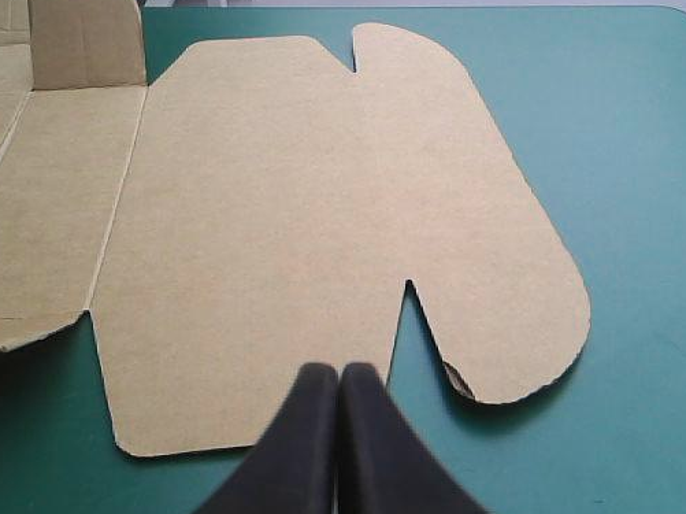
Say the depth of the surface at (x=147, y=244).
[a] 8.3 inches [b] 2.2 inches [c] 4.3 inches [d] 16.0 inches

[d] 16.0 inches

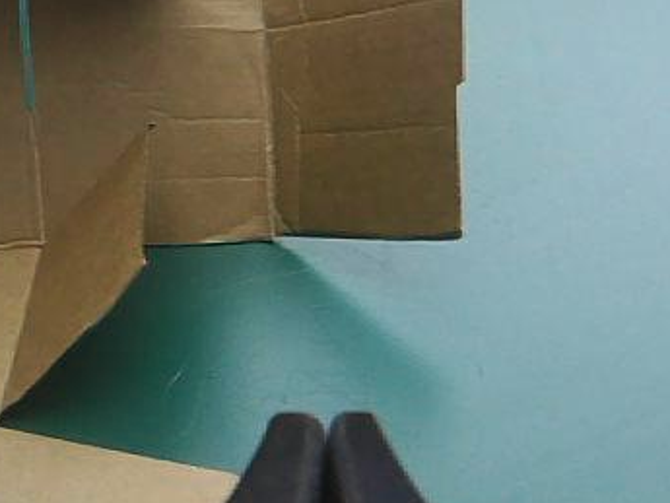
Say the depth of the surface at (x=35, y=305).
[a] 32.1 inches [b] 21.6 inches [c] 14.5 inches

[c] 14.5 inches

